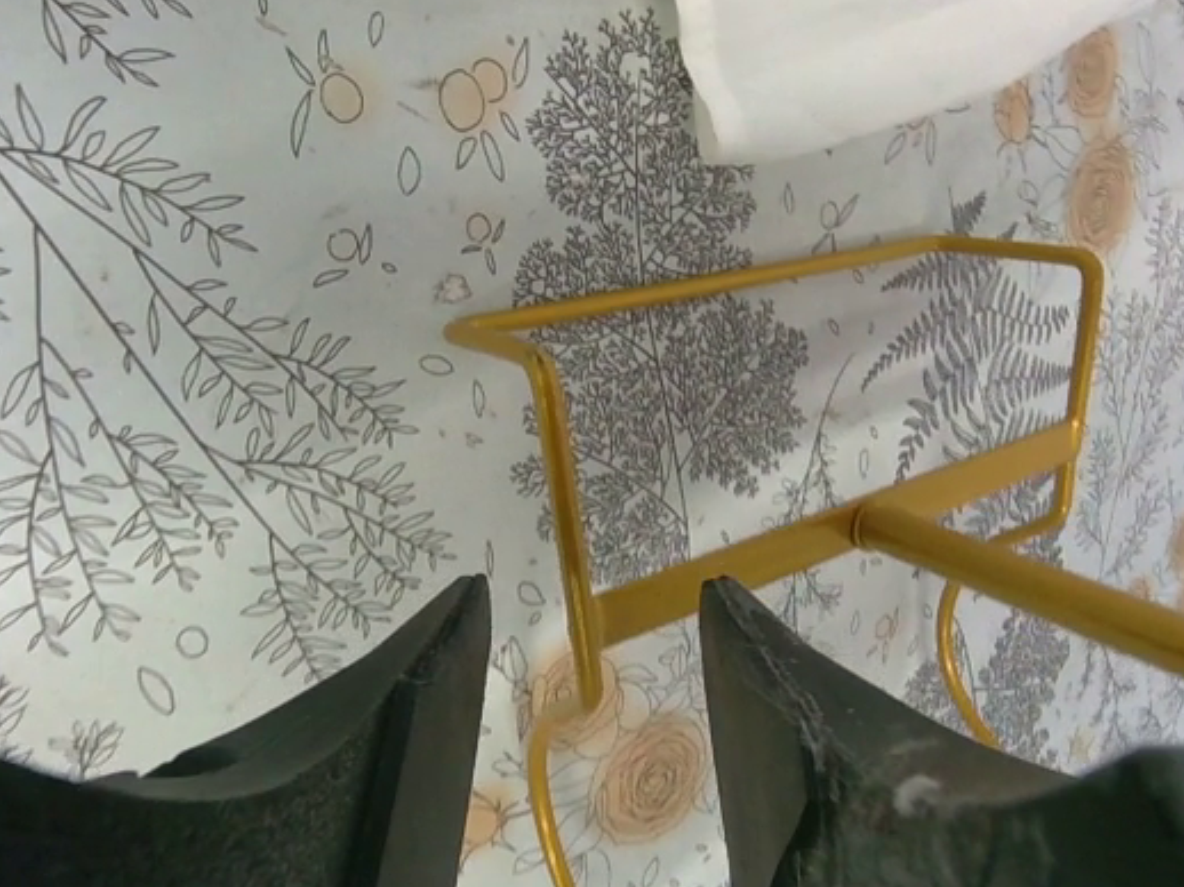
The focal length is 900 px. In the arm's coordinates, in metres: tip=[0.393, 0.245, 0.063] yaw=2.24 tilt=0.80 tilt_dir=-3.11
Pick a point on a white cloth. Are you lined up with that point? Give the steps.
White cloth: at (828, 35)
Where the gripper would land, going straight down: (559, 570)
Error right in the image: about 0.079 m
Error up in the image: about 0.100 m
Image right, in the arm's axes = (cos(yaw), sin(yaw)) = (cos(2.24), sin(2.24)) = (-0.620, 0.784)
Image up, in the arm's axes = (-sin(yaw), cos(yaw)) = (-0.784, -0.620)
Move = error right * image right + error up * image up = 0.079 * (-0.620, 0.784) + 0.100 * (-0.784, -0.620) = (-0.127, 0.000) m
Goal = tip + move = (0.393, 0.245) + (-0.127, 0.000) = (0.266, 0.245) m
Distance to move = sqrt((-0.127)^2 + 0.000^2) = 0.127 m
Lined up (within 0.02 m)? 0.127 >= 0.02, so no
